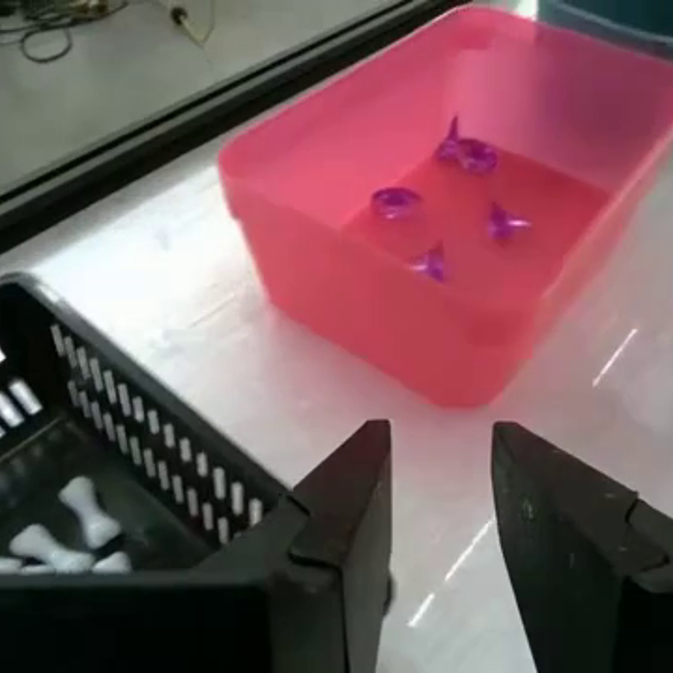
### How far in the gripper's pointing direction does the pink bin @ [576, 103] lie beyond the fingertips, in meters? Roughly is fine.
Around 0.22 m to go.

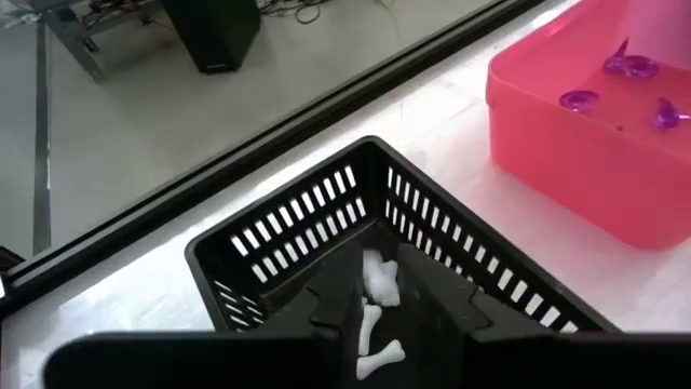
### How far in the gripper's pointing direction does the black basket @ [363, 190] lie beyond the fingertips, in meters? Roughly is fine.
Around 0.09 m to go.

